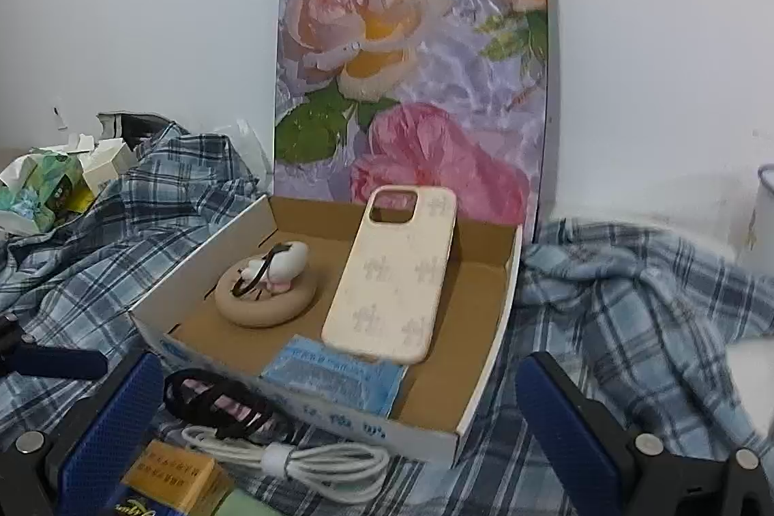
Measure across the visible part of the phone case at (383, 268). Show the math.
Physical size ≈ 7.3 cm
Edge pixels: (347, 260), (444, 282)
Apparent size = √((444 - 347)² + (282 - 260)²) = 99 px
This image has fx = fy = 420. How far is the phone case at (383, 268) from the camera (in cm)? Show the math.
Depth = focal length · physical size / apparent size = 420 · 7.3 / 99 = 31.0 cm
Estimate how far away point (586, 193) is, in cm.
39.9
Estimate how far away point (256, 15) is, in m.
0.501
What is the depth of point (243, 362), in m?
0.278
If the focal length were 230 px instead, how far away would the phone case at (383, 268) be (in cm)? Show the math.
Depth = focal length · physical size / apparent size = 230 · 7.3 / 99 = 17.0 cm
